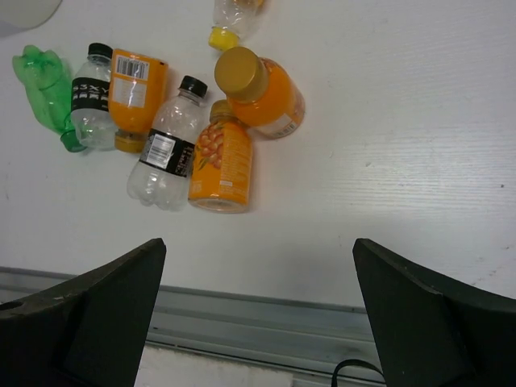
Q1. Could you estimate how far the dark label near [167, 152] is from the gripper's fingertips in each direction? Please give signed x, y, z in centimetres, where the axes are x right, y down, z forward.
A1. -10.2, -7.0, 19.9

